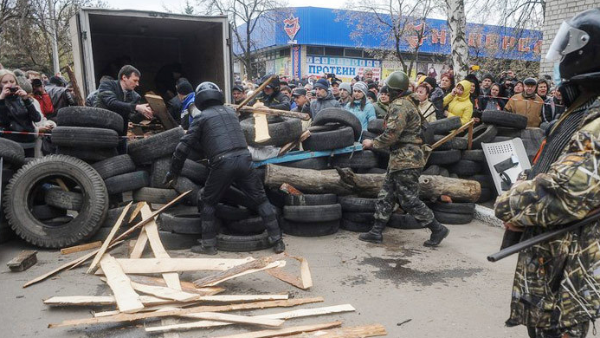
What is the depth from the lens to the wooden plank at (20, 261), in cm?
548.0
